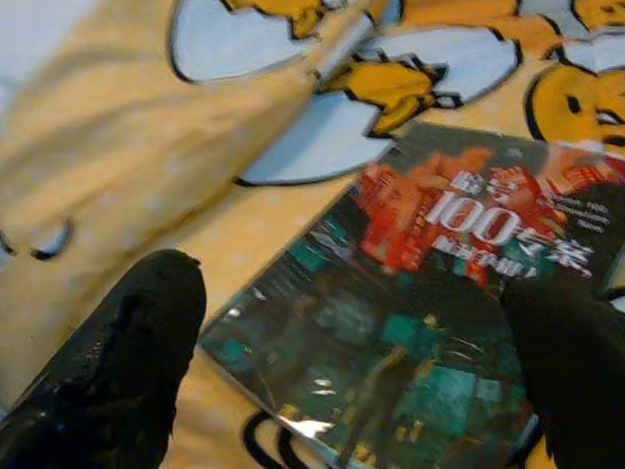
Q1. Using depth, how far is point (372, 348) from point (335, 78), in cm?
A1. 23.0 centimeters.

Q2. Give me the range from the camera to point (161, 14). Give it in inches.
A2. 15.6 inches.

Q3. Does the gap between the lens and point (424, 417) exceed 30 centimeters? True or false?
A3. False.

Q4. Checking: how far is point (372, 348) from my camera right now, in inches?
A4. 7.6 inches.

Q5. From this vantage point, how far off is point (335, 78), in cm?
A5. 35.2 centimeters.

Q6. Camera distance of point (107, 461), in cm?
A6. 6.1 centimeters.

